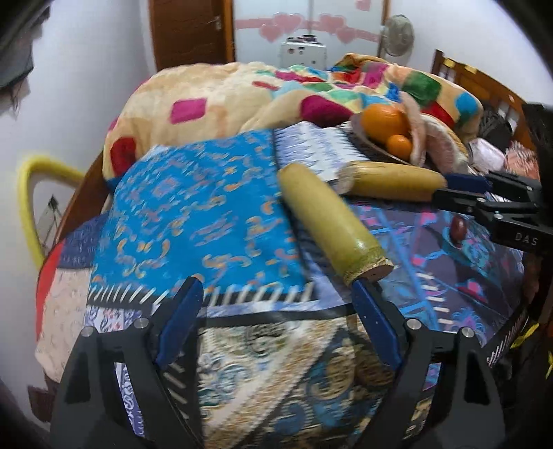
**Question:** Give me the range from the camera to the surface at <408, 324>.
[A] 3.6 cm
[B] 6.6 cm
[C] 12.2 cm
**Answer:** [B]

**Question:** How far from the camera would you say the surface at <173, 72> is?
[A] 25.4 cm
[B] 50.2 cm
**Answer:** [B]

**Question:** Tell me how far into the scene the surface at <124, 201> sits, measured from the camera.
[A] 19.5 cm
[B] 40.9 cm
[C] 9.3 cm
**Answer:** [A]

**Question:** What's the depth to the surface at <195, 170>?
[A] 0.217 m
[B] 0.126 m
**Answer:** [A]

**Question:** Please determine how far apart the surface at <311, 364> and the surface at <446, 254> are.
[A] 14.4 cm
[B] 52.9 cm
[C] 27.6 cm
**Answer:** [A]

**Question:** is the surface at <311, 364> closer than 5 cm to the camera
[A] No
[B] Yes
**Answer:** [A]

